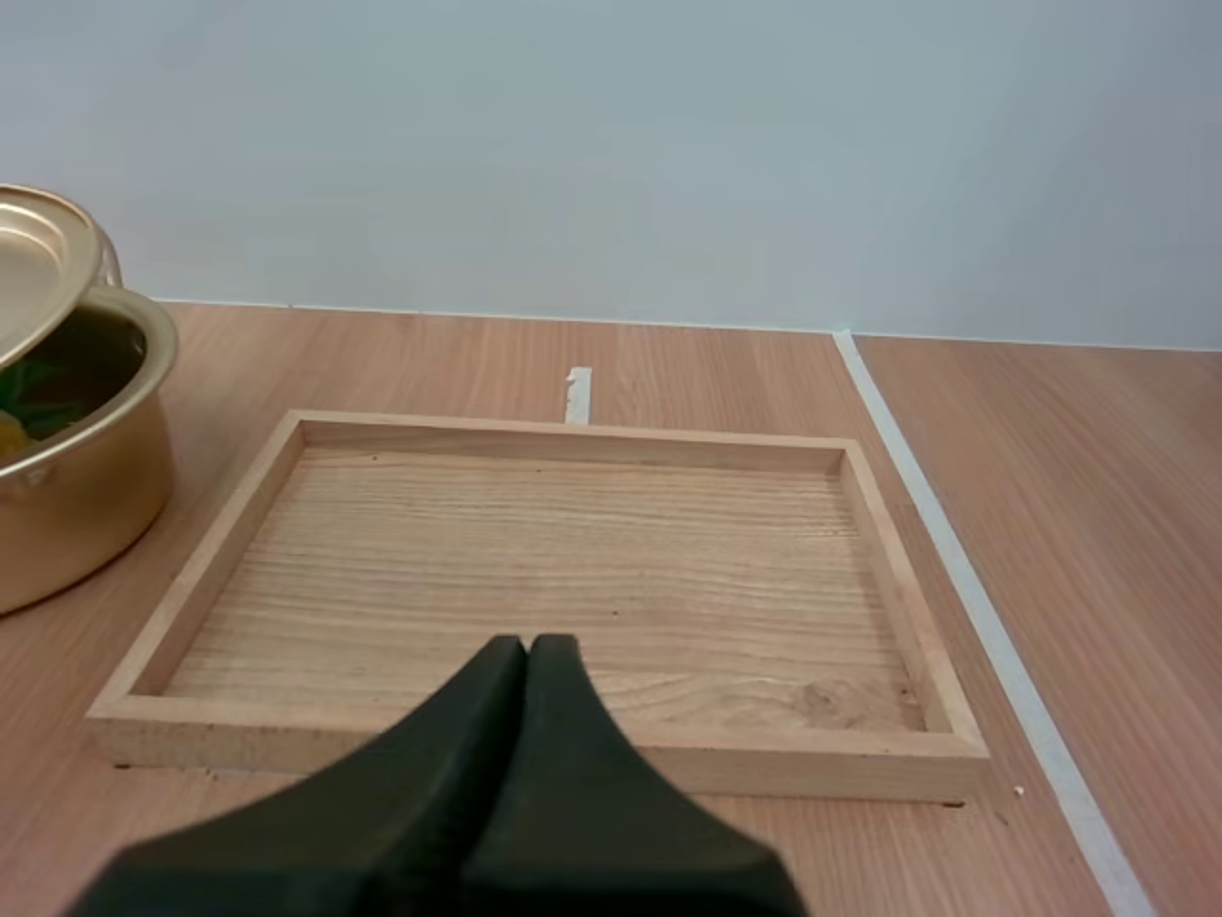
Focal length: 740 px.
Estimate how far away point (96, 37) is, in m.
0.369
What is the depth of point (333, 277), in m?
0.453
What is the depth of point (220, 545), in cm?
26.5
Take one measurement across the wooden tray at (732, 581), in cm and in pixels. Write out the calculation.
Physical span ≈ 26.0 cm
Edge pixels: (173, 585), (932, 623)
Span in the image = √((932 - 173)² + (623 - 585)²) = 760 px
